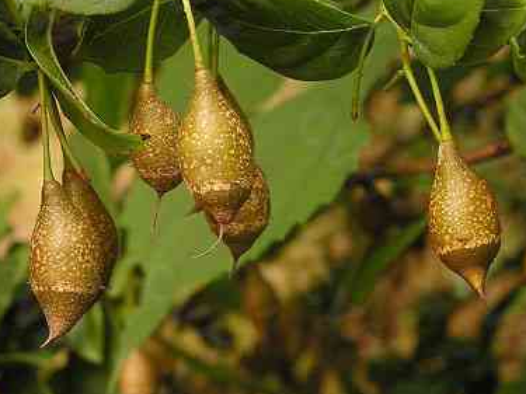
> How wide should I open the fingers to get around the pear-shaped fruit at column 65, row 261? Roughly is fine.
1cm.
> what length is the pear-shaped fruit at column 65, row 261
Roughly is fine.
2cm.
> please estimate depth for the pear-shaped fruit at column 65, row 261
Roughly is fine.
27cm.
